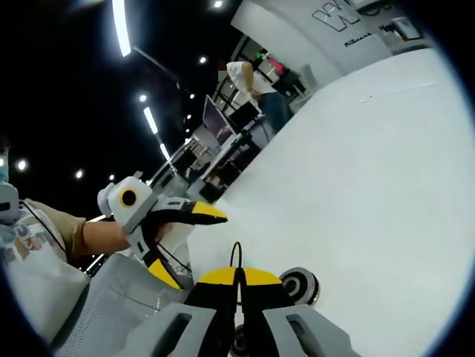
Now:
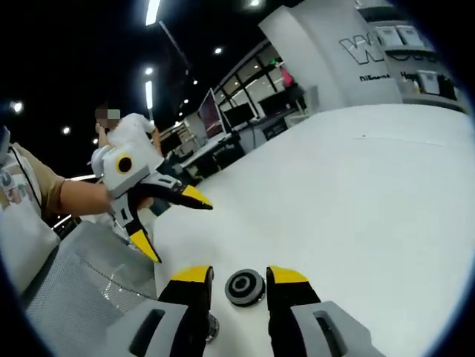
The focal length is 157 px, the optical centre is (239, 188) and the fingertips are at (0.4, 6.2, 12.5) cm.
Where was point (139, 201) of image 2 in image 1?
[157, 229]
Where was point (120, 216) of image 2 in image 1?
[137, 250]
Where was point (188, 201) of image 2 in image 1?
[200, 218]
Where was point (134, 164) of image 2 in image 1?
[139, 195]
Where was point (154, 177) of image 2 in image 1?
[163, 202]
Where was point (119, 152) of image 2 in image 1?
[120, 188]
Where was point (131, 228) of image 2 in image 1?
[149, 259]
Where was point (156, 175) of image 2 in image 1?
[165, 200]
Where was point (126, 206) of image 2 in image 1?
[141, 238]
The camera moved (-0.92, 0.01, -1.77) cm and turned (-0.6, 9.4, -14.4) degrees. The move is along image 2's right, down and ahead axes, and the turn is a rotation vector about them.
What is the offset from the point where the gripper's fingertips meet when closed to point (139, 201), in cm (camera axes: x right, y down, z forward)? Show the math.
In image 1: (157, 229)
Lens distortion: too large to triangulate
Estimated depth: about 22.6 cm
Right of the camera: about -16.9 cm
Down from the camera: about 2.1 cm
Offset = (right, down, depth) - fingertips = (-16.9, 2.1, 22.6) - (0.4, 6.2, 12.5) = (-17.3, -4.1, 10.1) cm
Between the fingers? no
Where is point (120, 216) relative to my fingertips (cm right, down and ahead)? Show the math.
In image 1: (137, 250)
Lens distortion: too large to triangulate
Estimated depth: about 16.7 cm
Right of the camera: about -16.2 cm
Down from the camera: about 3.8 cm
Offset = (right, down, depth) - fingertips = (-16.2, 3.8, 16.7) - (0.4, 6.2, 12.5) = (-16.6, -2.4, 4.2) cm
Between the fingers? no
